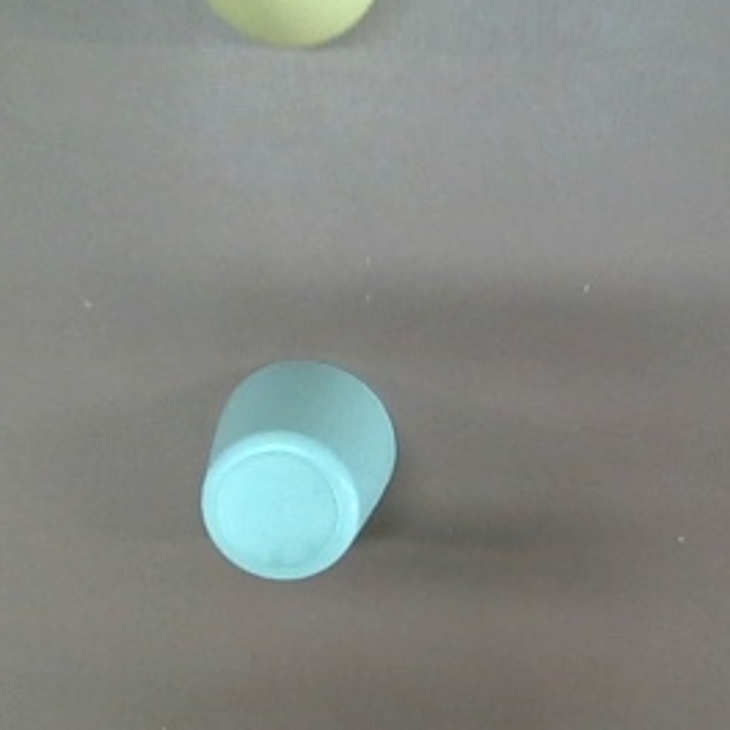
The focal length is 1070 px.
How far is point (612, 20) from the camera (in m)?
0.41
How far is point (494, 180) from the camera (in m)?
0.42
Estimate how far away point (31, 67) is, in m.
0.41
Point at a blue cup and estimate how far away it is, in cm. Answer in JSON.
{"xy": [304, 444], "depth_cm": 37.3}
